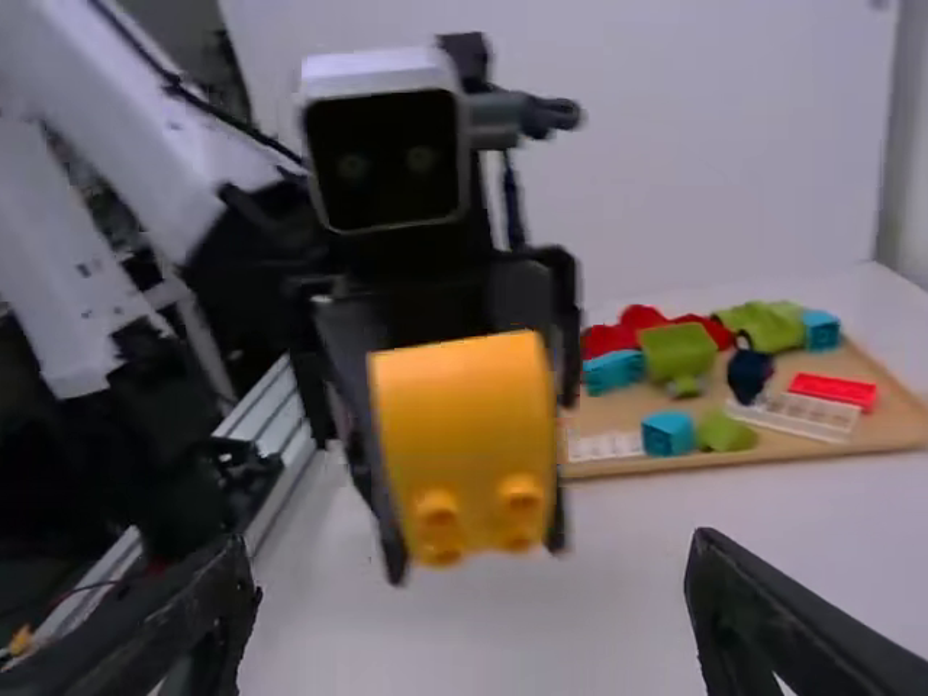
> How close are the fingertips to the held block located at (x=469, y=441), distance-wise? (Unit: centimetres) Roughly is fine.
It's 2 cm.
